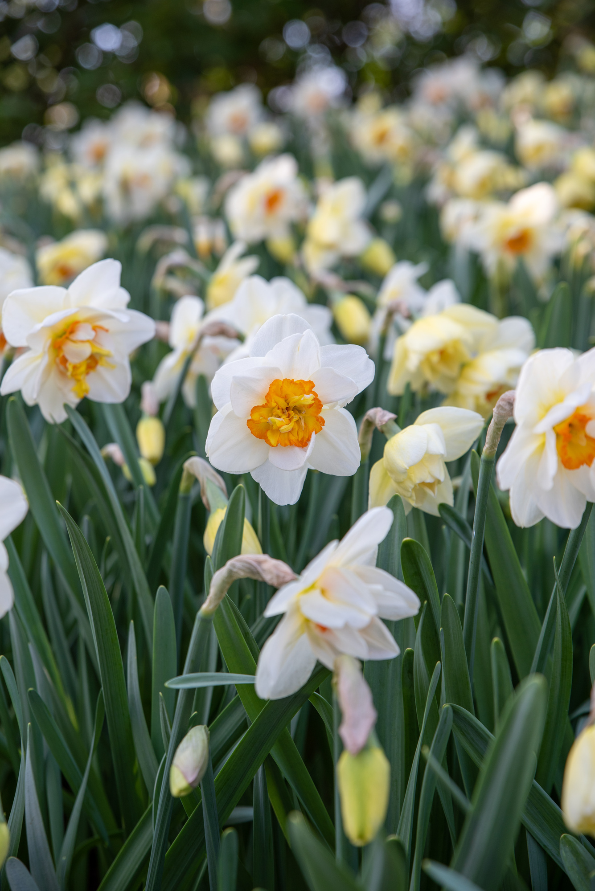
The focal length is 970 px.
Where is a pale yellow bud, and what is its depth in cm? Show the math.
Position in the image: (363, 793)
Opposite edges: (361, 845), (366, 747)
Span in pixels = sqrt((366 - 361)^2 + (845 - 747)^2) = 98 px
Physical span: about 3.6 cm
Distance = focal length * physical span / span in pixels = 970 * 3.6 / 98 = 35.6 cm
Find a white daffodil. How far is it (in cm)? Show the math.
Position in the image: (287, 409)
Opposite edges: (255, 478), (319, 343)
Span in pixels = sqrt((319 - 255)^2 + (478 - 343)^2) = 149 px
Physical span: about 7.1 cm
Distance = focal length * physical span / span in pixels = 970 * 7.1 / 149 = 46.2 cm
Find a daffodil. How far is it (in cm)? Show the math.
Position in the image: (334, 610)
Opposite edges: (261, 697), (391, 510)
Span in pixels = sqrt((391 - 261)^2 + (697 - 510)^2) = 228 px
Physical span: about 9.1 cm
Distance = focal length * physical span / span in pixels = 970 * 9.1 / 228 = 38.7 cm
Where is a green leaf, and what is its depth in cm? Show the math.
Position in the image: (108, 675)
Opposite edges: (60, 507), (130, 830)
Span in pixels = sqrt((130 - 60)^2 + (830 - 507)^2) = 330 px
Physical span: about 17.2 cm
Distance = focal length * physical span / span in pixels = 970 * 17.2 / 330 = 50.6 cm
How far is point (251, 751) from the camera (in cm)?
44.6
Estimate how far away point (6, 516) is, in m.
0.394
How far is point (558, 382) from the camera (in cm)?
43.7
